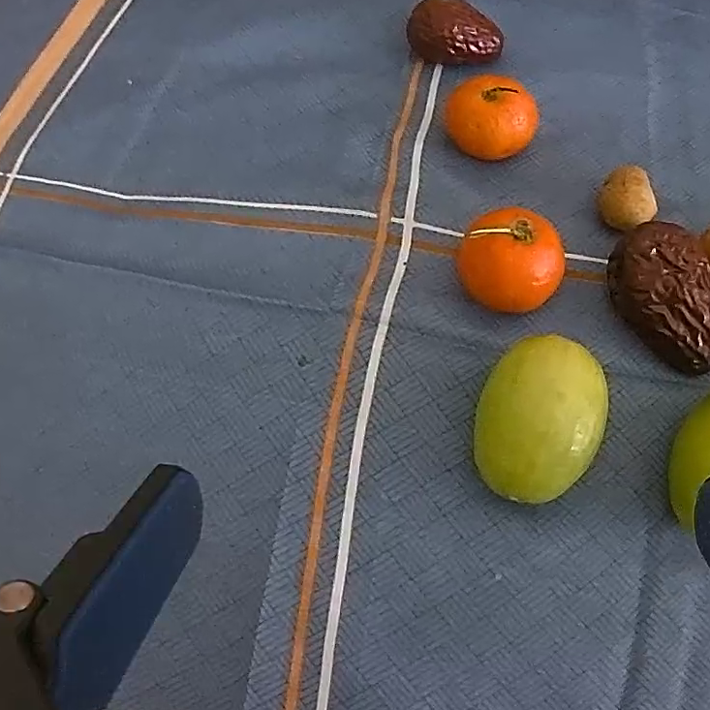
(1) Tell me if the green apple located at (542,407) is wider than 20 millimeters.
A) Yes B) No
Solution: A
